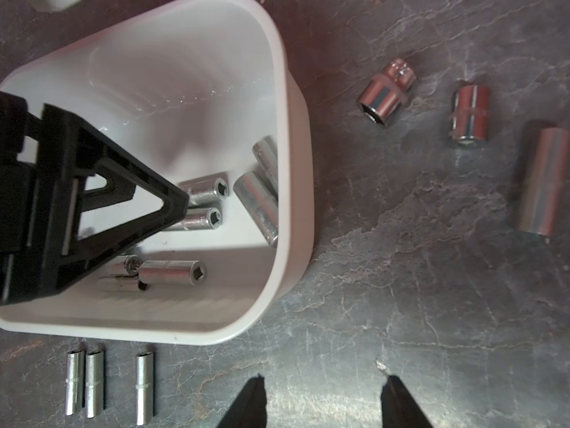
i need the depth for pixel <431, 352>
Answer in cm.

15.3 cm

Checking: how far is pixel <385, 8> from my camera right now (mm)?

184 mm

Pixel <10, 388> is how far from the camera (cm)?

32.2 cm

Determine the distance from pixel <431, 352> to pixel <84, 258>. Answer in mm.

180 mm

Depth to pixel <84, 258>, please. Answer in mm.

144 mm

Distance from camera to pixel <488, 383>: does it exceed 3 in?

yes

